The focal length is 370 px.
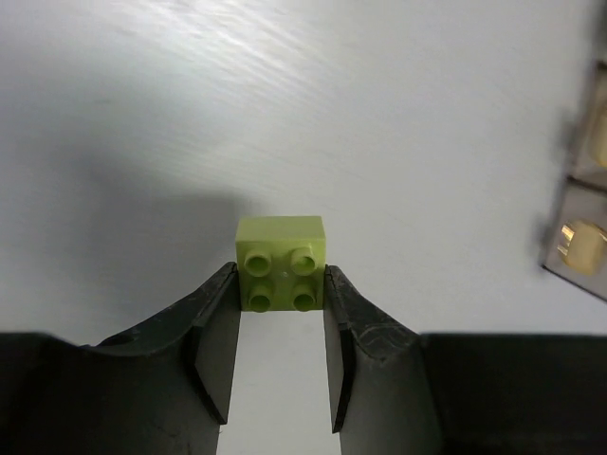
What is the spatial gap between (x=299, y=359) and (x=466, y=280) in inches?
5.62

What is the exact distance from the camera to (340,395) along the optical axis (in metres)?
0.09

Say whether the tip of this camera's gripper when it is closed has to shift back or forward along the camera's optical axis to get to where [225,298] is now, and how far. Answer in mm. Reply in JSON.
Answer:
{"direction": "back", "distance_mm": 39}

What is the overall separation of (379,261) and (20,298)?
197 millimetres

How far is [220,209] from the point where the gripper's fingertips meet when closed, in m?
0.06

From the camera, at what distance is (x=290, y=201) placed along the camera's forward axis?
203mm

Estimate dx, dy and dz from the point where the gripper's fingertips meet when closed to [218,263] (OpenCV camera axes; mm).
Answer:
(-37, 1, 52)

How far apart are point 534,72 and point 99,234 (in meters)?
0.27

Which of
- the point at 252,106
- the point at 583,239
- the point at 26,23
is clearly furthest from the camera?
the point at 583,239

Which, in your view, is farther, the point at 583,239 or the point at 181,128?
the point at 583,239

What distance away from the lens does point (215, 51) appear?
160 millimetres

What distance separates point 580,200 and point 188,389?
0.31 m

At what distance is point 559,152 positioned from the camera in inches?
10.57

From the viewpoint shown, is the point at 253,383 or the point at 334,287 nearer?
the point at 334,287

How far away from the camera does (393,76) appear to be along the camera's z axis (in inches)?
7.72

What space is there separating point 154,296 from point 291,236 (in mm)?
104

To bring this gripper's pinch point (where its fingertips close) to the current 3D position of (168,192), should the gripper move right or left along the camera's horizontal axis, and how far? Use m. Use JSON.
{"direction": "left", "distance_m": 0.056}

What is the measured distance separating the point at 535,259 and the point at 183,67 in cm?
30.7

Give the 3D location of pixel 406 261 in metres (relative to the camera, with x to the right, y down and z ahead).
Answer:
(0.075, 0.021, 0.254)

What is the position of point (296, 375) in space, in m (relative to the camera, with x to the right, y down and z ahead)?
(0.000, 0.101, 0.258)

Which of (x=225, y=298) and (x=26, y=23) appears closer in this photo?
(x=225, y=298)

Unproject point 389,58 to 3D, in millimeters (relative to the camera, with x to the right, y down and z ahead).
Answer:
(48, -89, 191)

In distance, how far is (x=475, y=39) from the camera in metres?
0.21

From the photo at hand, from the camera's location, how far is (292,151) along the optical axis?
7.55 inches

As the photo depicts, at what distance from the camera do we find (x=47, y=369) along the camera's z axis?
39 millimetres

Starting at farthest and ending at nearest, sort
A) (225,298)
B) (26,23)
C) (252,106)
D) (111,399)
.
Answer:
(252,106), (26,23), (225,298), (111,399)

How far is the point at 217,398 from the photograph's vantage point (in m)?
0.10
